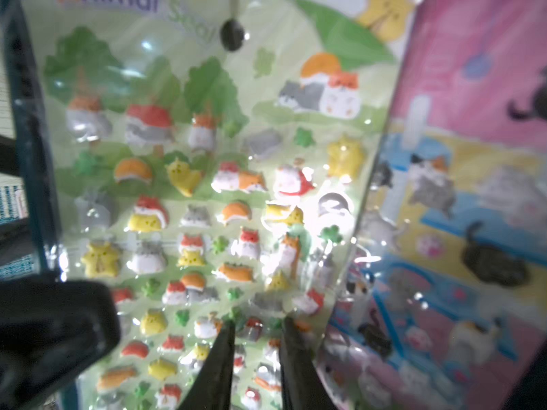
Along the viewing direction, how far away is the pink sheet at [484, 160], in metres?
~0.055 metres

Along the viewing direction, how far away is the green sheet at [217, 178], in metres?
~0.076 metres

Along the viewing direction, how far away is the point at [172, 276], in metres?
~0.084 metres

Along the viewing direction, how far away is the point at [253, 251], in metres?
~0.083 metres

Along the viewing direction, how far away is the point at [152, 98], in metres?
~0.067 metres

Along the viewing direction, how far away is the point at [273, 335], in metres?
~0.091 metres

